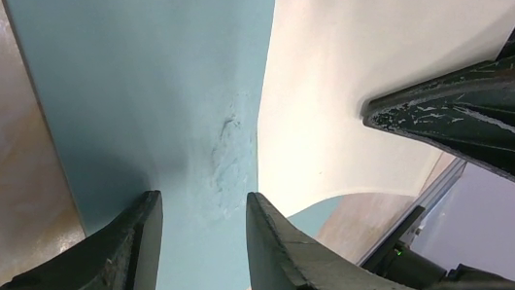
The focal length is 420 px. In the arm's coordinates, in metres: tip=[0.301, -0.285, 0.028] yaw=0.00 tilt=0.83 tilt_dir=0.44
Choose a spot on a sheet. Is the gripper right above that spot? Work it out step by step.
Sheet: pixel (376, 31)
Where the gripper would land: (171, 185)
Error right in the picture: about 0.081 m
Error up in the picture: about 0.049 m
Picture right, in the arm's axes = (cos(yaw), sin(yaw)) = (cos(0.00), sin(0.00)) = (1.000, 0.000)
Picture up, in the arm's axes = (-sin(yaw), cos(yaw)) = (0.000, 1.000)
Move = error right * picture right + error up * picture up = 0.081 * (1.000, 0.000) + 0.049 * (0.000, 1.000) = (0.081, 0.049) m
Goal = tip + move = (0.301, -0.285) + (0.081, 0.049) = (0.382, -0.236) m
Length of the move = sqrt(0.081^2 + 0.049^2) = 0.095 m
Lined up (within 0.02 m)? 0.095 >= 0.02, so no
